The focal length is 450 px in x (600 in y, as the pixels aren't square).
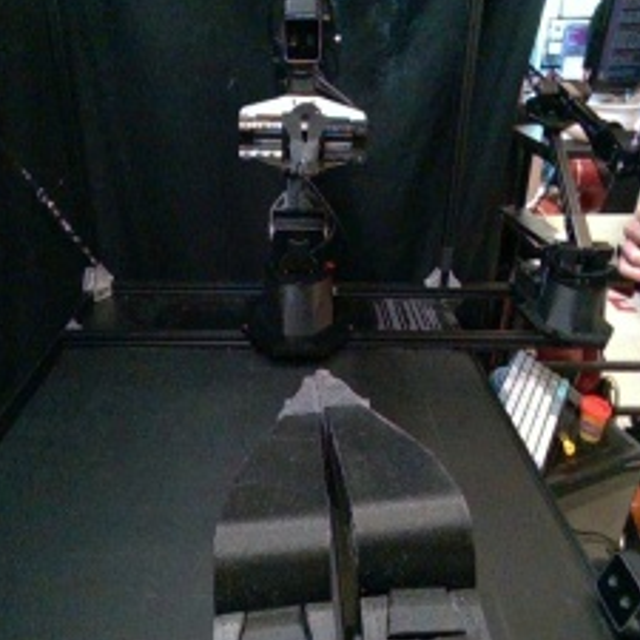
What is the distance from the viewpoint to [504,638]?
43.1 centimetres

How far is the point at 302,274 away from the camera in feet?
2.477

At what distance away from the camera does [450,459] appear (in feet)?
2.005

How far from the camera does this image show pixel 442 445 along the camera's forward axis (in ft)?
2.071
